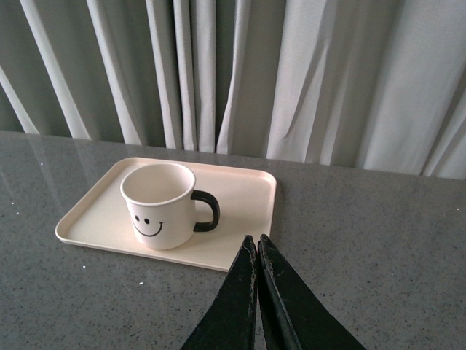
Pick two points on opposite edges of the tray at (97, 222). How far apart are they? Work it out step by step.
Physical size ~ 30.6 cm
Opposite edges: (82, 198), (270, 225)
Size in the image = sqrt((270 - 82)**2 + (225 - 198)**2) = 190 px
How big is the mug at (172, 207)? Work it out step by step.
Physical size ~ 11.5 cm
Opposite edges: (158, 163), (184, 242)
Size in the image = sqrt((184 - 158)**2 + (242 - 163)**2) = 83 px
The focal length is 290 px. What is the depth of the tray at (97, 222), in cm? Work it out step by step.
Distance = focal length * physical size / size in the image = 290 * 30.6 / 190 = 46.7 cm
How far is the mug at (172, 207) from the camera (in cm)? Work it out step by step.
Distance = focal length * physical size / size in the image = 290 * 11.5 / 83 = 40.2 cm
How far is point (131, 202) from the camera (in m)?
0.340
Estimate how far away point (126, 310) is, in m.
0.324
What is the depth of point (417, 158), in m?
0.518
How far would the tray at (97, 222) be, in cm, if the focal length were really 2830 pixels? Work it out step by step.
Distance = focal length * physical size / size in the image = 2830 * 30.6 / 190 = 455.8 cm
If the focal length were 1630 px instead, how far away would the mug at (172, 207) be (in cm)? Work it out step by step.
Distance = focal length * physical size / size in the image = 1630 * 11.5 / 83 = 225.8 cm
